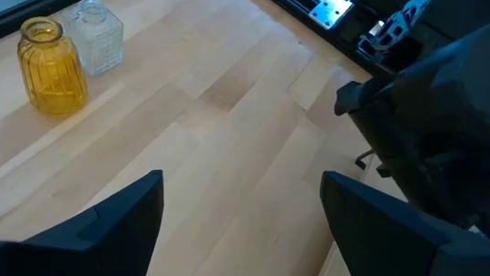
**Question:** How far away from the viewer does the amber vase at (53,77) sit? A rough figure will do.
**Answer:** 31 cm

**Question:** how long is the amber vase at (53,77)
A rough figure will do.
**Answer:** 11 cm

